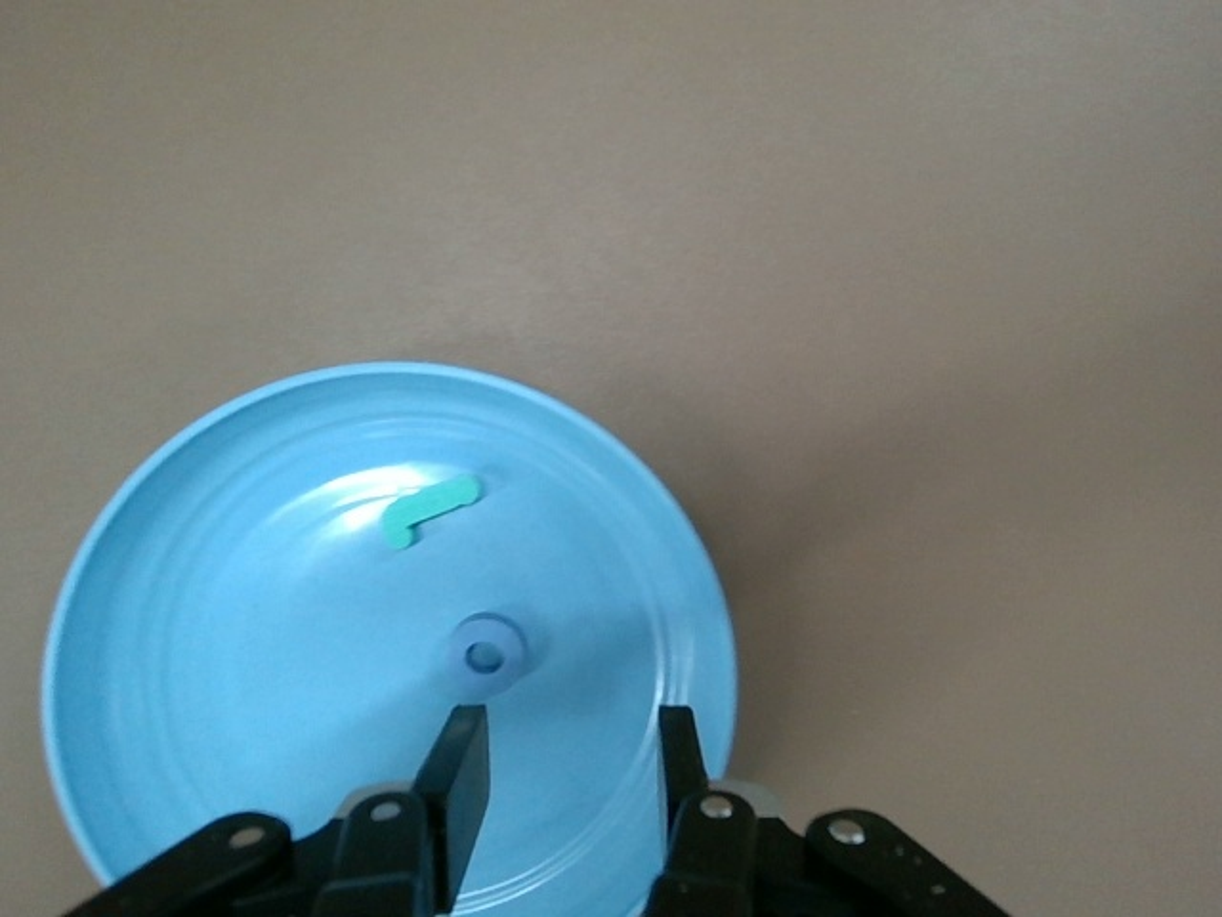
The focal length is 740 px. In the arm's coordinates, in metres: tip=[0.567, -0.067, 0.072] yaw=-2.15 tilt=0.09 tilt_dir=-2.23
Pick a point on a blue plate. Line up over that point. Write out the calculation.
Blue plate: at (375, 545)
Going straight down, the gripper lands at: (565, 640)
Error right in the picture ≈ -0.057 m
Error up in the picture ≈ 0.033 m
Picture right, in the arm's axes = (cos(yaw), sin(yaw)) = (cos(-2.15), sin(-2.15)) = (-0.547, -0.837)
Picture up, in the arm's axes = (-sin(yaw), cos(yaw)) = (0.837, -0.547)
Move = error right × picture right + error up × picture up = -0.057 × (-0.547, -0.837) + 0.033 × (0.837, -0.547) = (0.059, 0.030) m
Target = tip + move = (0.567, -0.067) + (0.059, 0.030) = (0.626, -0.037) m
Distance to move = √(0.059² + 0.030²) = 0.066 m
Lined up before the move (within 0.02 m)? 0.066 ≥ 0.02, so no
